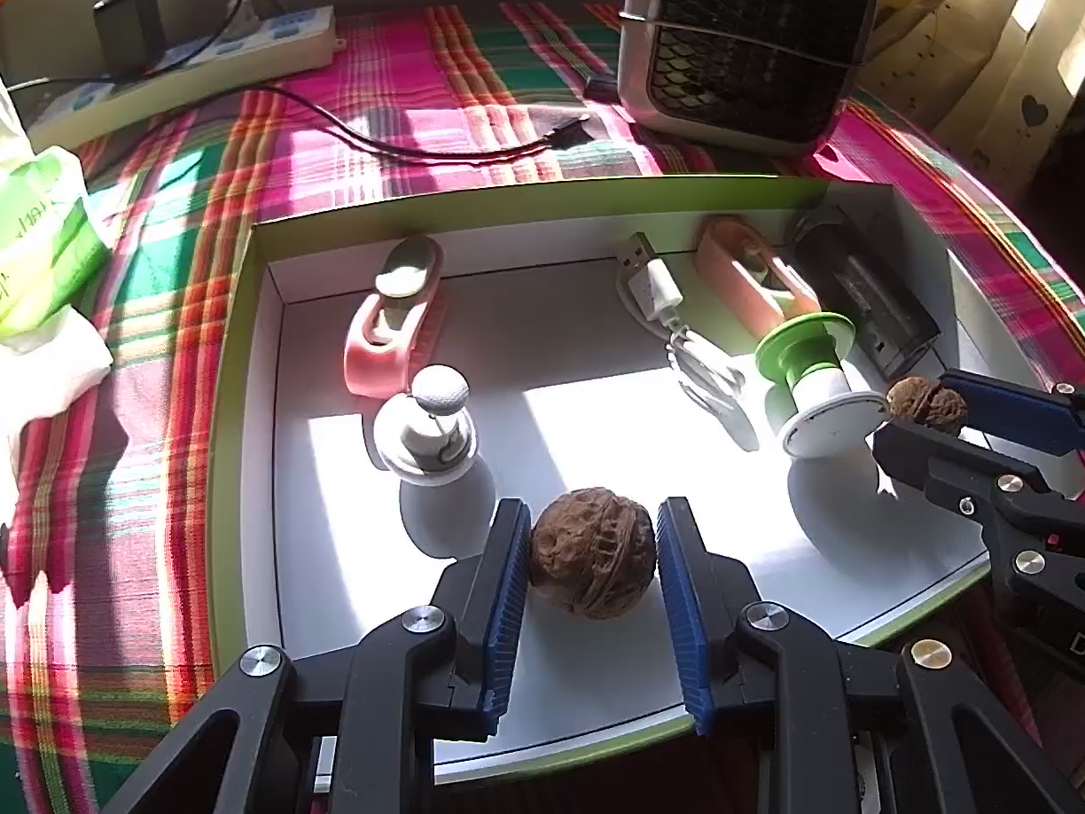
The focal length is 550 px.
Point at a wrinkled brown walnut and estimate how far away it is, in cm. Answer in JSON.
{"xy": [593, 541], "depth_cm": 10.8}
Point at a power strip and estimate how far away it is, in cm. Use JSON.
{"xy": [298, 41], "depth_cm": 26.6}
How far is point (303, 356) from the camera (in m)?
0.153
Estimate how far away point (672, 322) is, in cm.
16.9
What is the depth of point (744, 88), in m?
0.227
